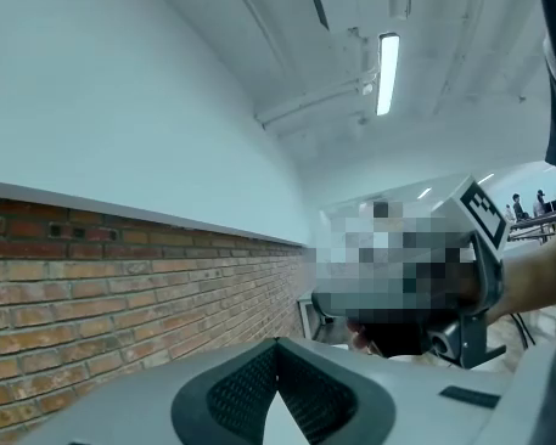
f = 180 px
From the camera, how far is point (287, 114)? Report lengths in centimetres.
Roughly 207.9 centimetres
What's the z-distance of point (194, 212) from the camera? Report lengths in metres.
Roughly 0.736 metres
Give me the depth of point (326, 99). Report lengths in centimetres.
Roughly 189.9 centimetres
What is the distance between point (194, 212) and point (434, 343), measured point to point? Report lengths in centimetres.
Roughly 80.9 centimetres
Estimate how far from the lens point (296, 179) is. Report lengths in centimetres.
Roughly 311.8 centimetres
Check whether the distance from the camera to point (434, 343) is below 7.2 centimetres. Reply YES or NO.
NO
